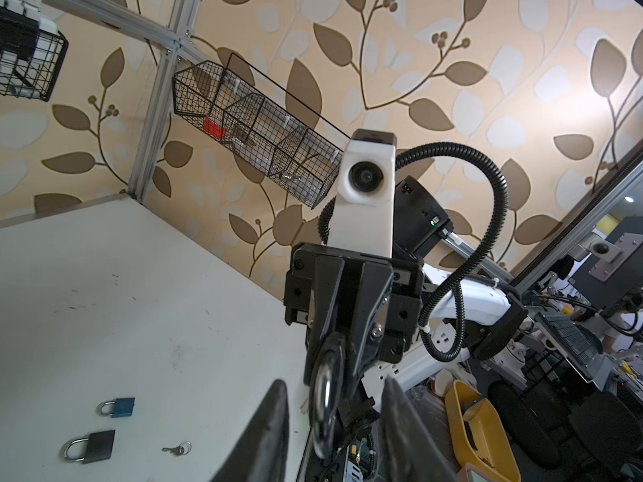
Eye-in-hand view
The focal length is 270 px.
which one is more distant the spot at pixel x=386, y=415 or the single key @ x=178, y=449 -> The single key @ x=178, y=449, by depth.
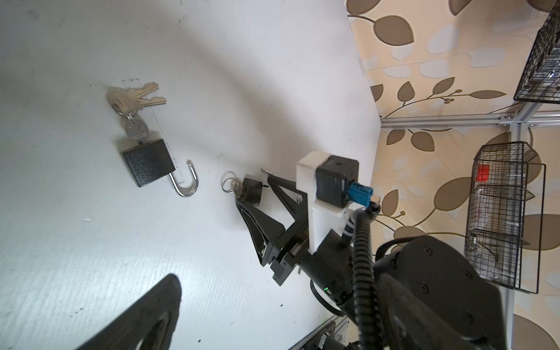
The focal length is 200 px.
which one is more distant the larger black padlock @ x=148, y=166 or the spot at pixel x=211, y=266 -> The spot at pixel x=211, y=266, by depth.
